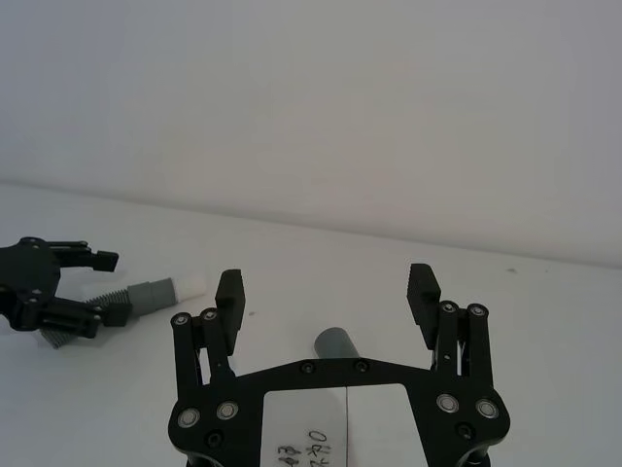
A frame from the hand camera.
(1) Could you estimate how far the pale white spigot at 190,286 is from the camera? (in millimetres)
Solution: 348 mm
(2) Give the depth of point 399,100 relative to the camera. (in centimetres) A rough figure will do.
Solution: 38 cm
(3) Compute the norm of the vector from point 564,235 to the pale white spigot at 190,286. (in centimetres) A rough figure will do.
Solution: 39 cm
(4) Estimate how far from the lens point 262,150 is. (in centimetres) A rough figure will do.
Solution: 46 cm
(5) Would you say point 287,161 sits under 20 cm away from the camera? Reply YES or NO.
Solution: NO
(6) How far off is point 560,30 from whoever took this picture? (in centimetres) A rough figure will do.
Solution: 32 cm
